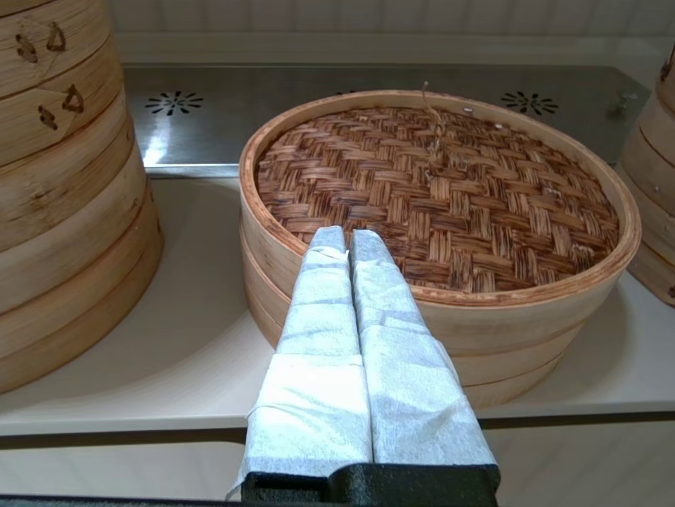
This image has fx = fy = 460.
**Has the spot at x=101, y=399 got more than 60 centimetres of space between it and the camera? Return a boolean.**
False

**Distance of the spot at x=258, y=339 from the lens? Reply in plain English.**
About 34.8 centimetres from the camera.

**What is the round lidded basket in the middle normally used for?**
It is normally used for steaming food such as dumplings or buns.

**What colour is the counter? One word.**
White

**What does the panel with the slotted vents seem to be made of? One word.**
Metal

**Range to the bamboo steamer lid @ x=439, y=189? Reply in plain English.**
Depth: 31.0 centimetres.

